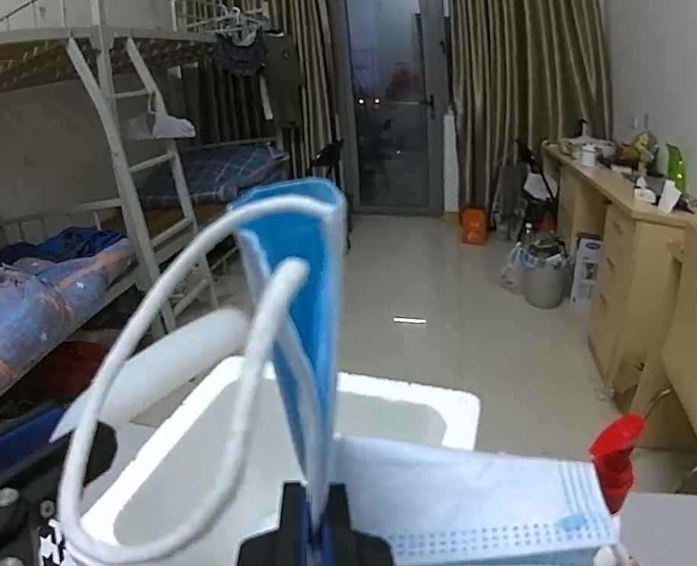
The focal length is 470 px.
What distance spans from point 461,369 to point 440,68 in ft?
8.424

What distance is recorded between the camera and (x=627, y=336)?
1564 mm

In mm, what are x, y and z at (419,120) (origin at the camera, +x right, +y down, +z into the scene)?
(580, -1325, 3625)

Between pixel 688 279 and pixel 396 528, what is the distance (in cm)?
120.9

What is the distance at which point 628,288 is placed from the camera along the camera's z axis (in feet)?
4.966

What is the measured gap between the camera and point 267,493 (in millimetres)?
329

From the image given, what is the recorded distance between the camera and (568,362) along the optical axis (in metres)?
1.902

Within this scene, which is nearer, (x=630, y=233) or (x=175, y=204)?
(x=630, y=233)

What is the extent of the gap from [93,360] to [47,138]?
1636 millimetres

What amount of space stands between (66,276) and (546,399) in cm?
185.1

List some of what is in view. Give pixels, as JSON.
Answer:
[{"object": "pleated blue face mask", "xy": [303, 330]}]

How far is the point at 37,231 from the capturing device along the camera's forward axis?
221.2cm

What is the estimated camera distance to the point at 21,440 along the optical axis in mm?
121

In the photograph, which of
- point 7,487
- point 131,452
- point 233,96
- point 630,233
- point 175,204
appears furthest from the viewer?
point 233,96

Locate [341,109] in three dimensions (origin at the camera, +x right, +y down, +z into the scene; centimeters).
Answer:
(-3.6, -142.9, 366.7)

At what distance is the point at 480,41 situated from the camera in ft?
10.108

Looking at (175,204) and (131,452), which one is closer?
(131,452)

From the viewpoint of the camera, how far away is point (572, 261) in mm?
2315
